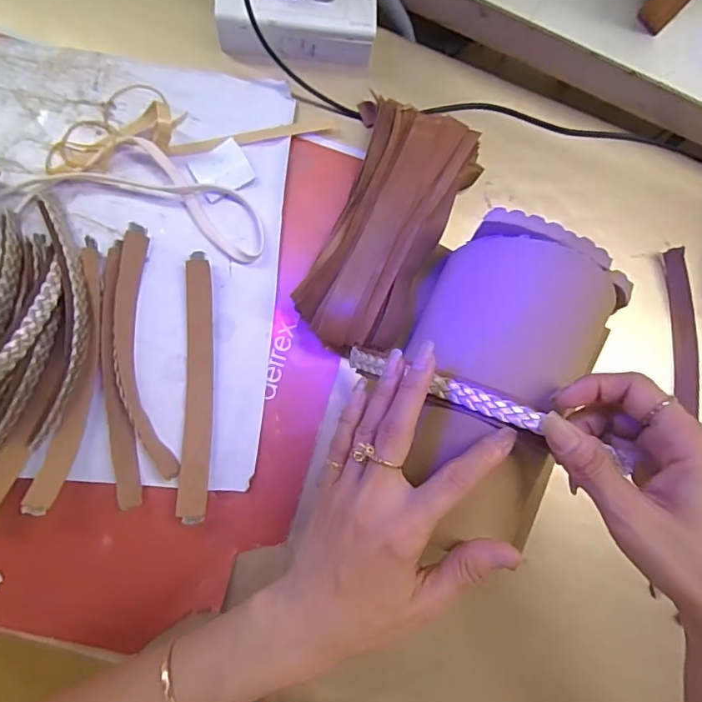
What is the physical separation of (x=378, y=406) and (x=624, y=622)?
0.911 ft

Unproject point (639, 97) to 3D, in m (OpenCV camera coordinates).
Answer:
(0.245, -0.216, 0.402)

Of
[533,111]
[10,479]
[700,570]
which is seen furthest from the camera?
[533,111]

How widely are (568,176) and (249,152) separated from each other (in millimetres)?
266

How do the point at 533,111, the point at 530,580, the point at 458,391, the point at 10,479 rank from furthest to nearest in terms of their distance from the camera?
the point at 533,111, the point at 530,580, the point at 10,479, the point at 458,391

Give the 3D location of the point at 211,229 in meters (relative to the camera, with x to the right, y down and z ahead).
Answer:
(-0.106, -0.093, 0.380)

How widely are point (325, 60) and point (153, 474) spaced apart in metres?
0.348

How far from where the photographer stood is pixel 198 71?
0.394m

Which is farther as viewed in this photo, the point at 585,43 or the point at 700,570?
the point at 585,43

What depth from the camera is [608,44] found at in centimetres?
39.4

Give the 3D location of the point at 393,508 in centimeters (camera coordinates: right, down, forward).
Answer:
(2.1, 7.7, 23.8)

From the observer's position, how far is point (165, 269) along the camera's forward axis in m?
0.376

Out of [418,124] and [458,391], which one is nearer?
[458,391]

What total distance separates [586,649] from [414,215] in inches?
14.01

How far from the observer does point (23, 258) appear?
0.354 meters

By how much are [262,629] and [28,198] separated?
334 millimetres

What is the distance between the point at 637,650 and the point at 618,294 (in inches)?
10.58

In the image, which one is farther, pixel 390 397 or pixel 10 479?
pixel 10 479

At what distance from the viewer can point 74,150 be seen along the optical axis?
376 millimetres

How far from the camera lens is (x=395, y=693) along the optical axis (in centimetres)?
36.5

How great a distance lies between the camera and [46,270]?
0.354 m

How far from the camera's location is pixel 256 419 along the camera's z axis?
36.9 cm

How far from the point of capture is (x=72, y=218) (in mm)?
373
